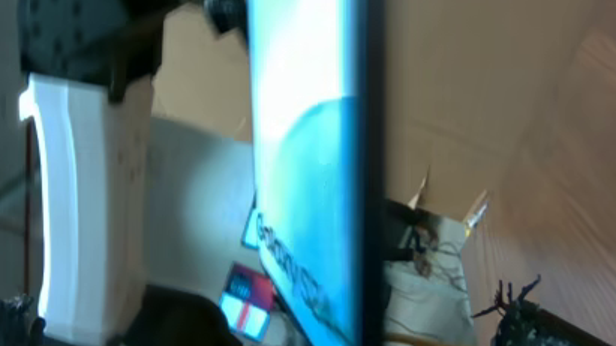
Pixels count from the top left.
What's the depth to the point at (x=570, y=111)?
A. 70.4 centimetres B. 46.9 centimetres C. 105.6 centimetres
A.

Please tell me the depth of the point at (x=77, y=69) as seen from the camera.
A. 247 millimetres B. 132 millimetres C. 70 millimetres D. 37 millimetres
A.

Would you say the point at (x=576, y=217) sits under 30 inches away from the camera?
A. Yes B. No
A.

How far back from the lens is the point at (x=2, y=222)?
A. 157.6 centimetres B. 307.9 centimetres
B.

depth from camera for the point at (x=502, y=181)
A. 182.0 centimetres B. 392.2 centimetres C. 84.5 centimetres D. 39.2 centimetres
C.

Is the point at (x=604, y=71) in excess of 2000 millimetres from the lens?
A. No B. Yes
A.

